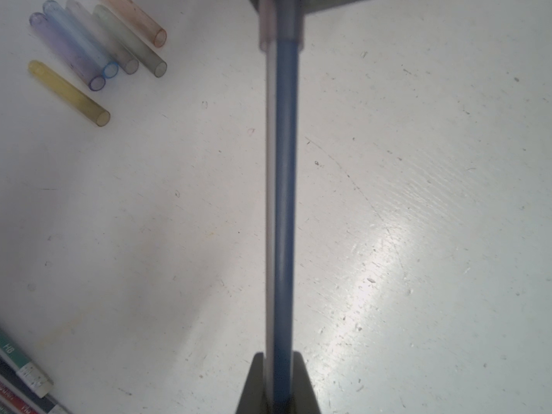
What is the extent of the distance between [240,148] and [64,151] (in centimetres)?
10.7

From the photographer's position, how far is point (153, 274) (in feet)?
0.513

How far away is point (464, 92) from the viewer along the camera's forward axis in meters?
0.188

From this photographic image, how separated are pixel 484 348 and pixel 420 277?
6.7cm

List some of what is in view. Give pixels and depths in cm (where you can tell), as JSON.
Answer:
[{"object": "thin blue pencil", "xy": [284, 208]}, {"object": "table", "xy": [432, 208], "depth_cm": 18.2}, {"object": "clear plastic cap", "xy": [282, 19]}]

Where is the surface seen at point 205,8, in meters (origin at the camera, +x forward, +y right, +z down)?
(0.166, -0.044, -0.116)

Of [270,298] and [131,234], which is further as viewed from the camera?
[131,234]

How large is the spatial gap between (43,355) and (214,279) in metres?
0.110

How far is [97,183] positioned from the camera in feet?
0.505

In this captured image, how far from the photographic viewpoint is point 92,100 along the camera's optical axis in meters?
0.154

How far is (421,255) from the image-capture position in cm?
18.0

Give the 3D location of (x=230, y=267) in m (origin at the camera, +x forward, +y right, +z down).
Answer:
(0.163, -0.029, 0.037)

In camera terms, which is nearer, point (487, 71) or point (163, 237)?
point (163, 237)

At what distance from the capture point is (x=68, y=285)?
150mm

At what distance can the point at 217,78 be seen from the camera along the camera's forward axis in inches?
6.51

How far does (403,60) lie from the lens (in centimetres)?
18.2

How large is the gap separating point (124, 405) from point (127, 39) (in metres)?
0.210
